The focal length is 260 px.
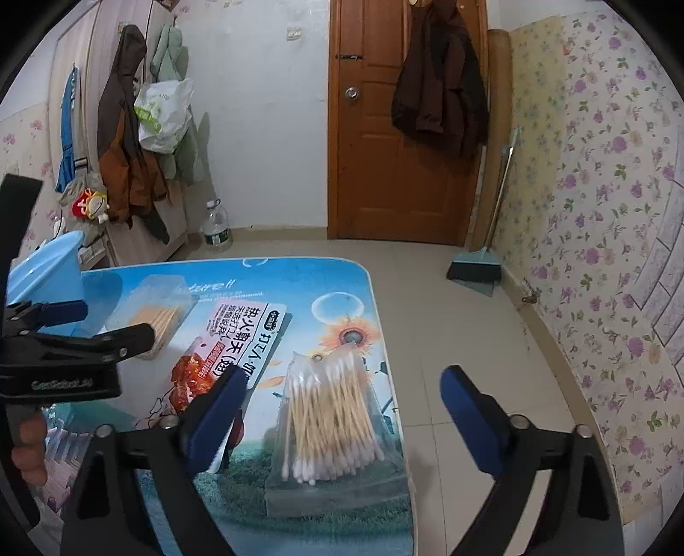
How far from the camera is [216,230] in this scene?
1460 mm

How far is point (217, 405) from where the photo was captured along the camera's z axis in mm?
79

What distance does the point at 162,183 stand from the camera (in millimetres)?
960

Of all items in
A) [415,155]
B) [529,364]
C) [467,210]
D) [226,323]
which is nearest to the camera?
[226,323]

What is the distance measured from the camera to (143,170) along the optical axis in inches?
31.70

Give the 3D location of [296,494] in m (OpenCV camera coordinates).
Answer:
(-0.026, 0.112, 0.114)

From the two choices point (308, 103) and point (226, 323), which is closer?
point (226, 323)

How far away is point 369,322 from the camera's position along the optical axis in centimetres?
23.8

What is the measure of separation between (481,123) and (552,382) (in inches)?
50.42

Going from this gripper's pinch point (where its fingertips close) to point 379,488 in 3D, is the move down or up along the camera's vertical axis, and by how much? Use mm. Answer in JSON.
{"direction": "down", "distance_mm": 74}

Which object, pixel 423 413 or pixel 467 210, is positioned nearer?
pixel 423 413

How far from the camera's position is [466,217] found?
4.932ft

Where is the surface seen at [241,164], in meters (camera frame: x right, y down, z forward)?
(-0.606, -0.773, 1.347)

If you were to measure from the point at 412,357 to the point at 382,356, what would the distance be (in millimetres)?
765

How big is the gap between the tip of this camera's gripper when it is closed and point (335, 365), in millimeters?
40

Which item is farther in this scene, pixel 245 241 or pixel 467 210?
pixel 245 241

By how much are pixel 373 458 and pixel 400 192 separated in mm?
1515

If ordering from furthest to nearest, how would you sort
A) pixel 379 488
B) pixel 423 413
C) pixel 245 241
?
pixel 245 241, pixel 423 413, pixel 379 488

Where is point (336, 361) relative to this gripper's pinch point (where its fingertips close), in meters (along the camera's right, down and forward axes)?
(-0.005, 0.008, 0.040)

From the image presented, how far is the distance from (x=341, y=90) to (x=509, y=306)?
1422 millimetres

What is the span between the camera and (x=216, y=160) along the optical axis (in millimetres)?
1319

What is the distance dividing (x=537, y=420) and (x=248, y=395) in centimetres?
95.4

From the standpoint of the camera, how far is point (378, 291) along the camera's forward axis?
48.27 inches

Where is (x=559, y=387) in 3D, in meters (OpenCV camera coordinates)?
(0.863, 0.376, 0.725)

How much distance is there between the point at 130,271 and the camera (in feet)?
1.016

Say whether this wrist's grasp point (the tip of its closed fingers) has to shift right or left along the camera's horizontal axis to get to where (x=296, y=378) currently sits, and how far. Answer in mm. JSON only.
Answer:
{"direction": "left", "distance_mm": 31}

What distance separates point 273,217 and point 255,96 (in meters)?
0.785
